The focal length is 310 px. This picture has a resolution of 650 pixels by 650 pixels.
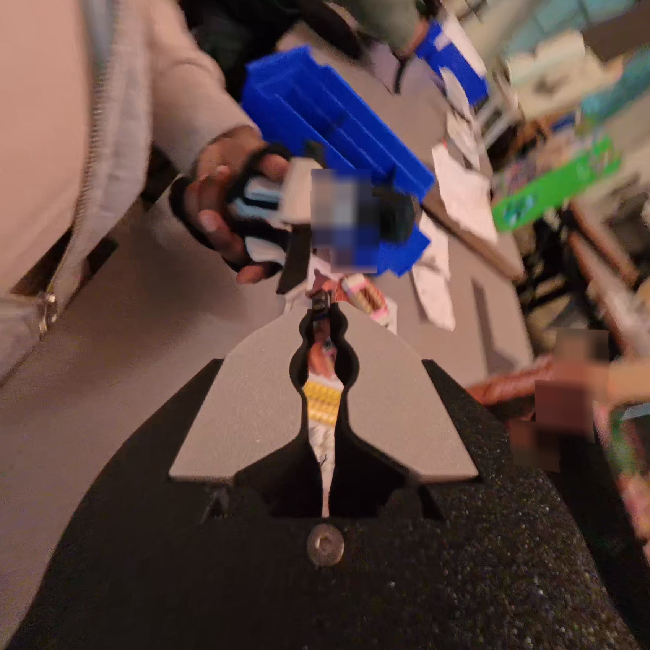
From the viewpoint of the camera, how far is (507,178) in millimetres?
865

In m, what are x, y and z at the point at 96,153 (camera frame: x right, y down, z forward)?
(-0.120, -0.090, 0.166)

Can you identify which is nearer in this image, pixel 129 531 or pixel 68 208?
pixel 129 531

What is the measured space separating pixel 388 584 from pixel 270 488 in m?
0.033

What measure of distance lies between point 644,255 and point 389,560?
368.7 cm

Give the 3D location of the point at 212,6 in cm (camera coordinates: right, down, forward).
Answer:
(-25.9, -73.3, 73.0)

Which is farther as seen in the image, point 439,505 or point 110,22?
point 110,22

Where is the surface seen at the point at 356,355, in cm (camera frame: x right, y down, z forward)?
(1.0, 0.9, 9.6)

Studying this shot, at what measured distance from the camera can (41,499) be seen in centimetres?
18.5

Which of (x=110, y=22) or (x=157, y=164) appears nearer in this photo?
(x=110, y=22)

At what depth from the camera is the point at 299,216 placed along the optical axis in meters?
0.145

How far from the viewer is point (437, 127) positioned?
37.32 inches

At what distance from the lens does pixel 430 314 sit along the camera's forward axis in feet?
1.703

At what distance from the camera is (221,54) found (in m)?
0.785

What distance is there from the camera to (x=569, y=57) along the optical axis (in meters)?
0.849

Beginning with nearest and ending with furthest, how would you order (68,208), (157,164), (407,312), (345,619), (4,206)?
(345,619) < (4,206) < (68,208) < (157,164) < (407,312)

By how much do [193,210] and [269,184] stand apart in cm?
7.9

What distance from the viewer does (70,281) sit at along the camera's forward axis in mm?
218

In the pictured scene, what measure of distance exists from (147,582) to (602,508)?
285 mm

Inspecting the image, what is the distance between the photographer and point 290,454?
0.223 ft

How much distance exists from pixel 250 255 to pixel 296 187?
0.247ft

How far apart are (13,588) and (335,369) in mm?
221

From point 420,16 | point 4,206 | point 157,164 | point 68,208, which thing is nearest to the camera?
point 4,206
